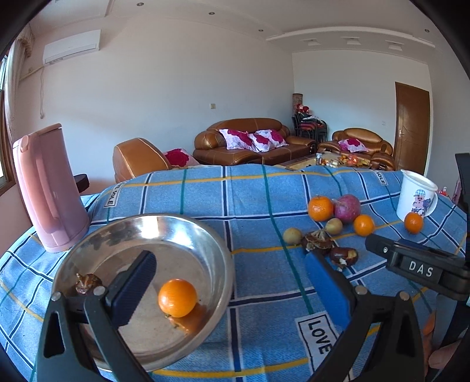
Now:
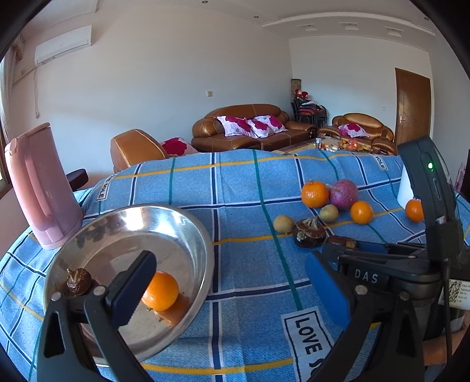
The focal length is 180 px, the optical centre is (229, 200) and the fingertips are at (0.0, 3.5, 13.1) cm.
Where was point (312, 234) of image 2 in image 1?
[320, 244]
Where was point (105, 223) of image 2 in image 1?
[118, 229]
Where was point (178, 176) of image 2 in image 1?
[189, 187]
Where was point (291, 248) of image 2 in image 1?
[301, 258]
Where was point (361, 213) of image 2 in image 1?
[363, 225]
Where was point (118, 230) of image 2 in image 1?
[131, 237]
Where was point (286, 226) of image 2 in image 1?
[295, 238]
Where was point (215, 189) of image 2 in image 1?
[226, 202]
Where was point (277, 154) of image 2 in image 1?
[282, 169]
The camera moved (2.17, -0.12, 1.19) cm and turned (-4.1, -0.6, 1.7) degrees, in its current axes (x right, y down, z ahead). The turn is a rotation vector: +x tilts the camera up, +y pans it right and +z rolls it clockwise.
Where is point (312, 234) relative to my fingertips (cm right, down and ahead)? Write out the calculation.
Match in image 1: (320, 244)
Lens distortion: too large to triangulate
Estimated depth ~ 19.3 cm
Right of the camera ~ 9.7 cm
Down from the camera ~ 3.9 cm
From the fingertips = (right, down, depth) - fingertips = (9.7, 3.9, 19.3) - (0.0, 3.5, 13.1) = (9.7, 0.4, 6.2) cm
Between the fingers? no
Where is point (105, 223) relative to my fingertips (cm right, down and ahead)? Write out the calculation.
Match in image 1: (118, 229)
Lens distortion: too large to triangulate
Estimated depth ~ 23.4 cm
Right of the camera ~ -19.7 cm
Down from the camera ~ 3.5 cm
From the fingertips = (right, down, depth) - fingertips = (-19.7, 3.5, 23.4) - (0.0, 3.5, 13.1) = (-19.7, 0.0, 10.3) cm
Between the fingers? no
